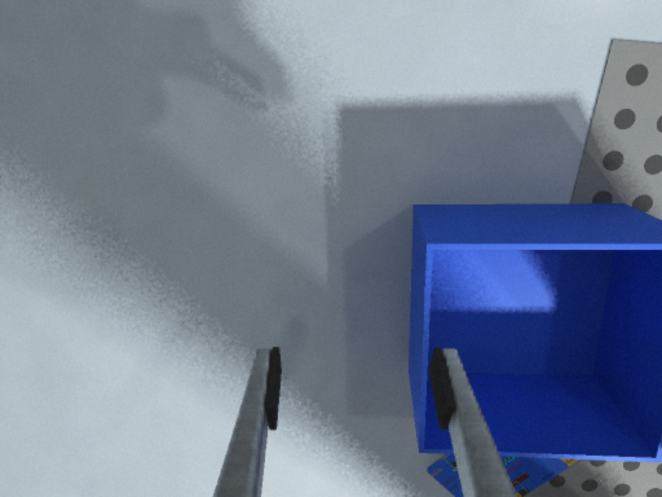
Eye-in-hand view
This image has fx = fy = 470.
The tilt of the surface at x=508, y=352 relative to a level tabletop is 0°.
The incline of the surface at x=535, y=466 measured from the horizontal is 0°.
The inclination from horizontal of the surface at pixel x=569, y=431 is 90°.
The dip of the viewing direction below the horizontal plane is 71°.
